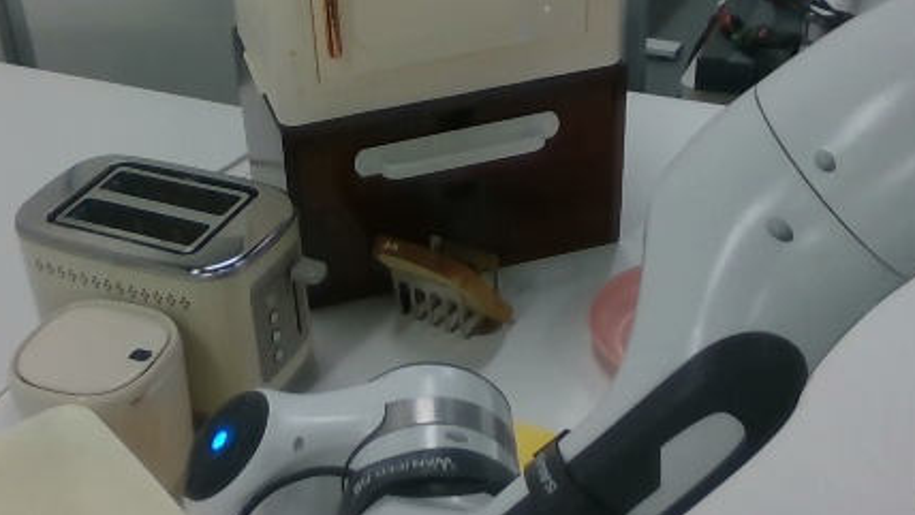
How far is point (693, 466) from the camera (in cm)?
56.6
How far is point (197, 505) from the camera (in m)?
0.69
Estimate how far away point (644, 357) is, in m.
0.57
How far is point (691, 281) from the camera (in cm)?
56.3
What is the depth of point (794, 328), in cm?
55.6
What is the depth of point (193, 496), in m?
0.69
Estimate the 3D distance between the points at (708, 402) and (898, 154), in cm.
12.7
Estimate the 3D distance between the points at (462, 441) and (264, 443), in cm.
10.3
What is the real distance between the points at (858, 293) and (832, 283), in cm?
1.6
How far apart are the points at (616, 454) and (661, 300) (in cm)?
7.0
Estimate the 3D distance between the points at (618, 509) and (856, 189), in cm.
17.0
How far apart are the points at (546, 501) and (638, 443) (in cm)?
4.9
